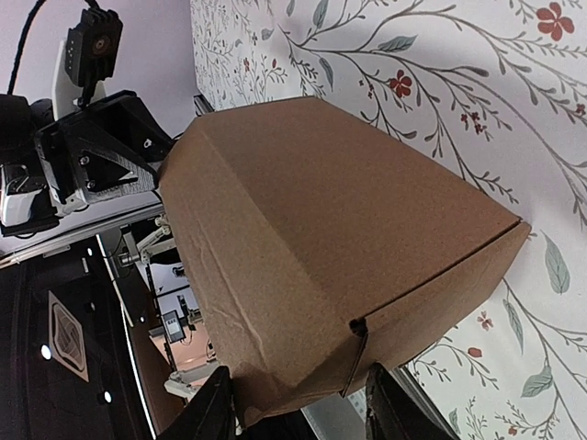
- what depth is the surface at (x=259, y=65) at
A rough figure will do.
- Roughly 12 inches.
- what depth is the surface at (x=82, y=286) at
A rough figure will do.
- Roughly 154 inches.
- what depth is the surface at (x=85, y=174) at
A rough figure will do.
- Roughly 8 inches.
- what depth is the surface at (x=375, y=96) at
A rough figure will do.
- Roughly 7 inches.
